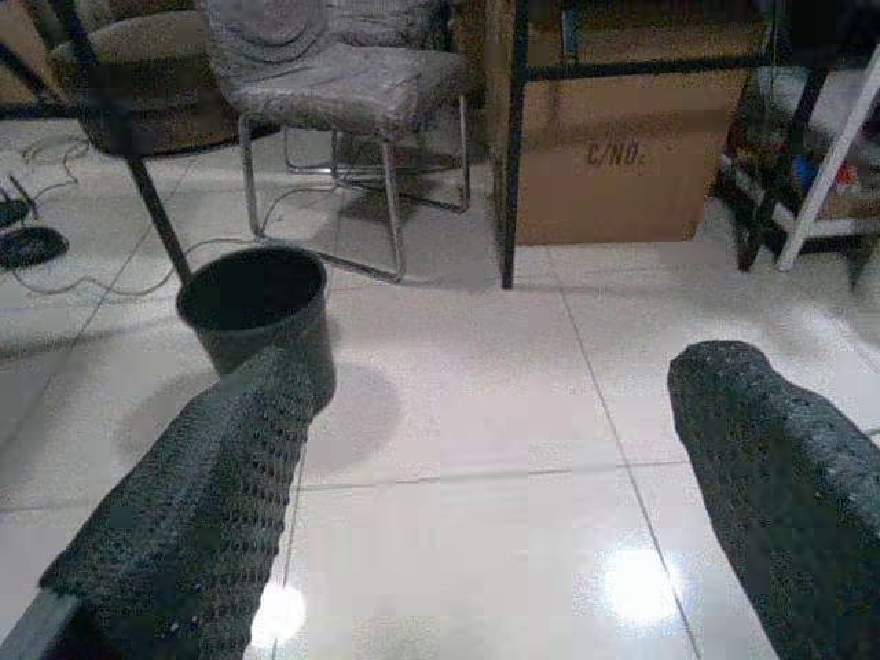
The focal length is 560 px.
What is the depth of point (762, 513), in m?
0.073
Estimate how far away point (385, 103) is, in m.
1.071
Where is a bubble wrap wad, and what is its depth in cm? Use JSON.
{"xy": [169, 563], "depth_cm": 5.7}
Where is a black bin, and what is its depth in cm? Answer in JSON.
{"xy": [282, 289], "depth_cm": 105.3}
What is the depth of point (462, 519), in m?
0.892
